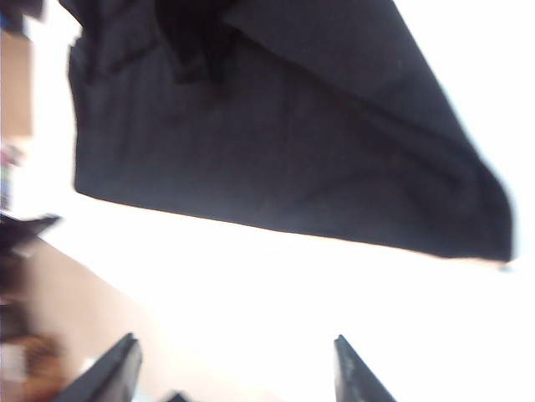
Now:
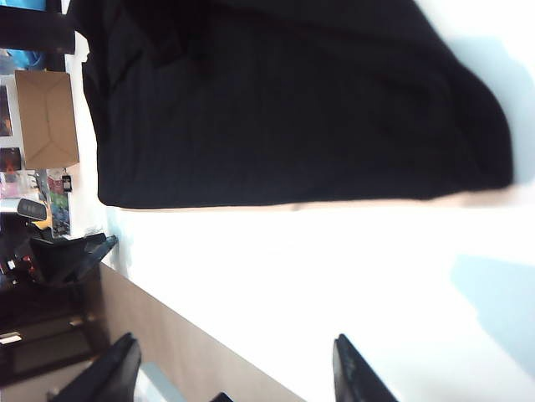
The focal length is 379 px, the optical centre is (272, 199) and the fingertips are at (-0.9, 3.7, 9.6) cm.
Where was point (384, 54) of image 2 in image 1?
[416, 135]
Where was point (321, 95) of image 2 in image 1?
[349, 149]
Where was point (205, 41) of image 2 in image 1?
[227, 65]
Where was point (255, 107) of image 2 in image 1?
[276, 140]
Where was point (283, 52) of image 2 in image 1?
[314, 101]
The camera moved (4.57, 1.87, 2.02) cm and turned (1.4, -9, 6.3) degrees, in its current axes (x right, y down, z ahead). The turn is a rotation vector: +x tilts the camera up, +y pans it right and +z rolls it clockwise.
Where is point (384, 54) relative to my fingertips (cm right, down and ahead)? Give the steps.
In image 1: (416, 135)
Lens distortion: small
With the camera's turn undone = (416, 135) rotated by (-1.4, 9, -6.3) degrees = (480, 120)
Parallax in x = 480 − 384 = 96 px
Pixels from centre = 480 − 272 = 208 px
Depth = (focal length × move right − pixels from centre × move ahead) / parallax = (379 × 4.57 − 208 × 2.02) / 96 = (1732.03 − 420.16) / 96 = 1311.87 / 96 = 13.7 cm
Right of the camera = (x − centre x) × depth / focal length = (384 − 272) × 13.7 / 379 = 4.0 cm
Down from the camera = (y − centre y) × depth / focal length = (54 − 199) × 13.7 / 379 = -5.2 cm
From the fingertips = (right, down, depth) − fingertips = (4.0, -5.2, 13.7) − (-0.9, 3.7, 9.6) = (4.9, -8.9, 4.1) cm
Between the fingers? no
